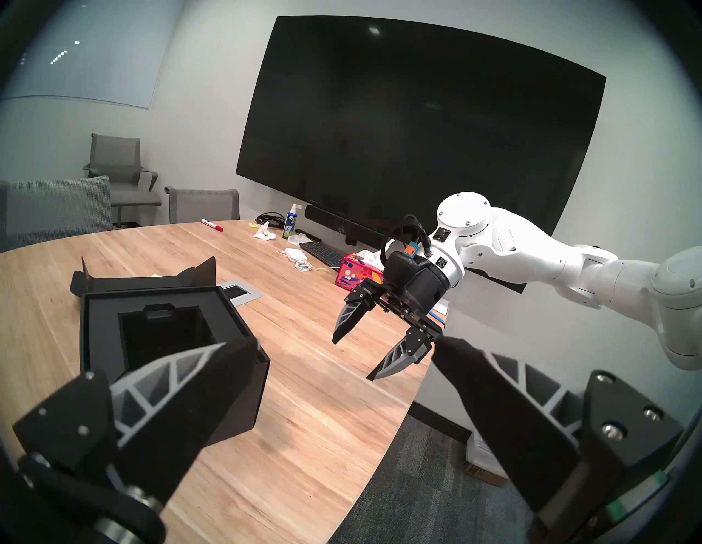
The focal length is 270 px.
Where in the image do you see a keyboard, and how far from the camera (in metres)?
(323, 253), 1.324 metres

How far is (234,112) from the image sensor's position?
5.374 feet

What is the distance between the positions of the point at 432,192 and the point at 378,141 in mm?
344

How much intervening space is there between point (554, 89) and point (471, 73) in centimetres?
33.7

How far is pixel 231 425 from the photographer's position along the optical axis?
0.369 m

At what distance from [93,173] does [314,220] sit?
1841 millimetres

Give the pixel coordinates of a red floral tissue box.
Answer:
(357, 274)

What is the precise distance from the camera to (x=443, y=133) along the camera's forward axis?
1.060 meters

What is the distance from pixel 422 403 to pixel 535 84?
162.5 cm

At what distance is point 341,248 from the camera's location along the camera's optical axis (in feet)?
4.995

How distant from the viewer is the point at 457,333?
1330mm

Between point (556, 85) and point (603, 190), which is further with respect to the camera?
point (603, 190)

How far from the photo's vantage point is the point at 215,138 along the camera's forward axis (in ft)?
5.742

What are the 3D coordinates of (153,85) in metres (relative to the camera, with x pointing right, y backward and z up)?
(-1.751, -1.962, 1.649)

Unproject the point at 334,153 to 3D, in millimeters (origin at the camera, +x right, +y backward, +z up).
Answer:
(-67, -1287, 575)

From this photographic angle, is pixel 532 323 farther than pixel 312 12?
No

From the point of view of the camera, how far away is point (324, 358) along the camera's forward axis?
0.636m

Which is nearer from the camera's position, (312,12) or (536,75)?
(536,75)

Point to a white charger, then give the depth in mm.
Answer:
(296, 253), 1177 mm

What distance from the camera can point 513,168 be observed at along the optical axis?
38.30 inches
